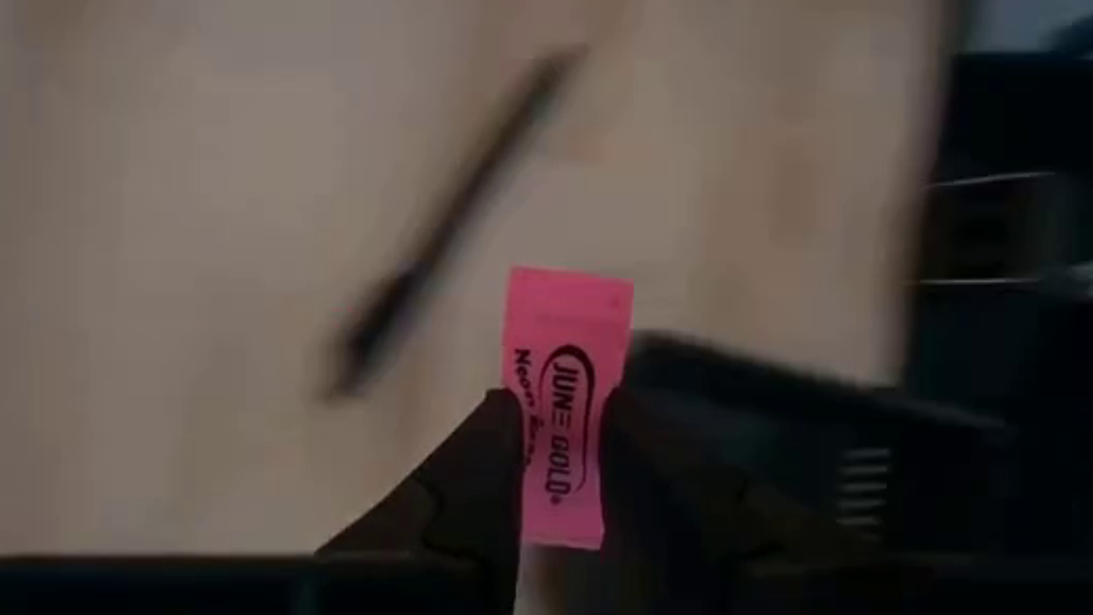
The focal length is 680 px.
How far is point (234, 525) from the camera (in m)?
0.211
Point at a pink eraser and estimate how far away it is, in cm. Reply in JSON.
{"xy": [563, 409], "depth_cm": 10.2}
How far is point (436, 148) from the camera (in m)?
0.233
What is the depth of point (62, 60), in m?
0.195
